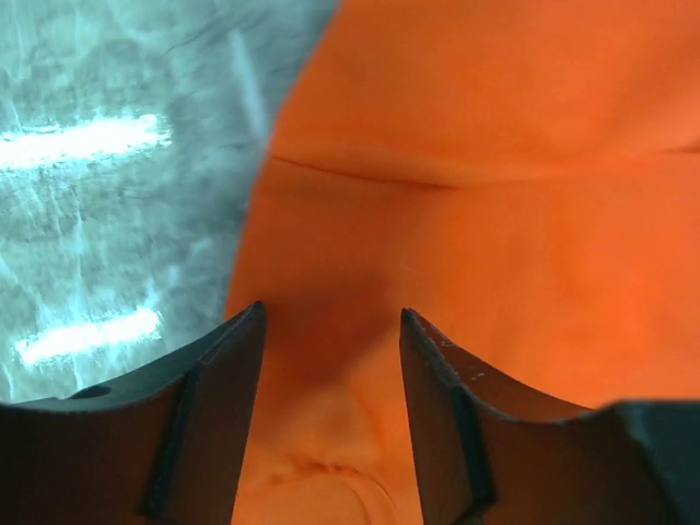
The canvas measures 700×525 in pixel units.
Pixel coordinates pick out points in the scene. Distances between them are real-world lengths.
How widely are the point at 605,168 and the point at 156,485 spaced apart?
192mm

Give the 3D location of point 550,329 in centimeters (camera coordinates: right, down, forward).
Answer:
(9.3, 3.0, 19.5)

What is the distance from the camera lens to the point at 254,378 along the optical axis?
0.431 ft

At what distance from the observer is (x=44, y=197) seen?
0.425 ft

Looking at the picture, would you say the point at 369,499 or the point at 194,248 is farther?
the point at 369,499

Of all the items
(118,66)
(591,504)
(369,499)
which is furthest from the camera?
(369,499)

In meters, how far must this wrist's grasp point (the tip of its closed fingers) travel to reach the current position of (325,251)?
0.025

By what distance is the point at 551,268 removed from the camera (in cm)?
18.5

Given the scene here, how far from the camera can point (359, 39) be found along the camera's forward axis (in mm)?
140

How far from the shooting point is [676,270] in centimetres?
20.7

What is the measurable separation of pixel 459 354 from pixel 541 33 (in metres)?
0.128

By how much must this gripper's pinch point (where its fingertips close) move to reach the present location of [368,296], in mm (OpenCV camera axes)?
(14, -5, 20)

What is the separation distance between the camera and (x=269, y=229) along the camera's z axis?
15.1 centimetres

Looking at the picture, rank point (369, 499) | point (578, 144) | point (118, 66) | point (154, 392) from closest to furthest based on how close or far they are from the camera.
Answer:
point (154, 392), point (118, 66), point (578, 144), point (369, 499)

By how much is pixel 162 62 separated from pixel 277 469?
0.530ft

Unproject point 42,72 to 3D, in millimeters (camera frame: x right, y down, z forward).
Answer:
(-87, -55, 120)

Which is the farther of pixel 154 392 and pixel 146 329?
pixel 146 329

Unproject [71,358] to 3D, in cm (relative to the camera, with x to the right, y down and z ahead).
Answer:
(-9.6, 3.2, 14.7)

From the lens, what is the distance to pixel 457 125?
155 millimetres

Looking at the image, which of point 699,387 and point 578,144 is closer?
point 578,144

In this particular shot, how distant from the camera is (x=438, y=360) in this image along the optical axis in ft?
0.315

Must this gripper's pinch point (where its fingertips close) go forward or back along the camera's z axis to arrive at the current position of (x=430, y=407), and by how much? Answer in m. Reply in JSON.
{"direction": "back", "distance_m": 0.058}

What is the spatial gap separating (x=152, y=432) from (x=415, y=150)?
122 millimetres

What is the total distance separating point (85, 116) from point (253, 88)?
0.050m

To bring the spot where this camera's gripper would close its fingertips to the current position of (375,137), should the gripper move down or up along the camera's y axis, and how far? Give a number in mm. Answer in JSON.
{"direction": "up", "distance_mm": 62}

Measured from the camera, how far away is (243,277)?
15.4 cm
